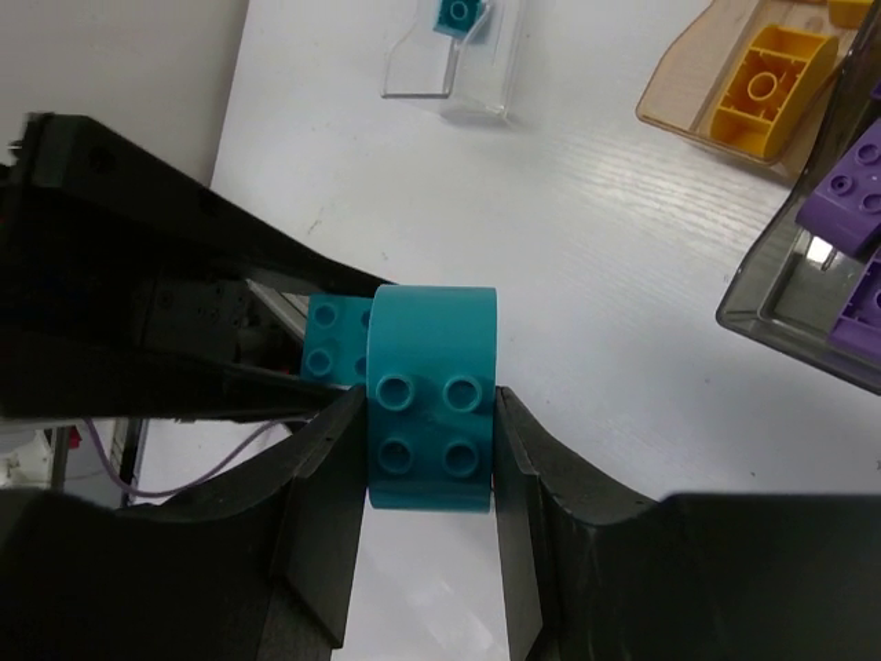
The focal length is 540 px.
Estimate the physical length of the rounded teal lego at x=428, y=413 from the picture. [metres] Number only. 0.056
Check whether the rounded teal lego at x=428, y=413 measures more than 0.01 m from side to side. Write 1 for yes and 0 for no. 1
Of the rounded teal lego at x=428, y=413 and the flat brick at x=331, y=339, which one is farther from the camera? flat brick
